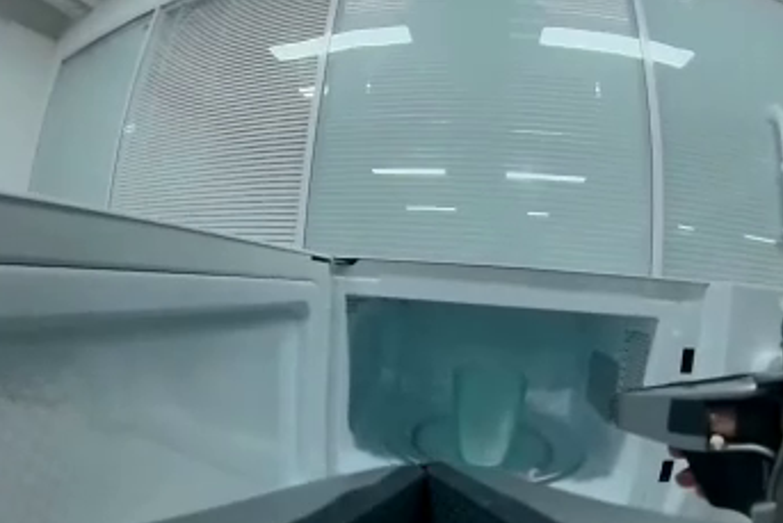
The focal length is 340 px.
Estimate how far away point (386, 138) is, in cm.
101.2
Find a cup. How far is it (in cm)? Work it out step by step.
Pixel: (494, 416)
Edge pixels: (455, 414), (519, 414)
Span in pixels = 519 - 455 = 64 px
Real span ≈ 6.4 cm
Depth = focal length × real span / span in pixels = 340 × 6.4 / 64 = 34.0 cm
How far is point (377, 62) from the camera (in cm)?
101.5
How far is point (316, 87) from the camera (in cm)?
105.5
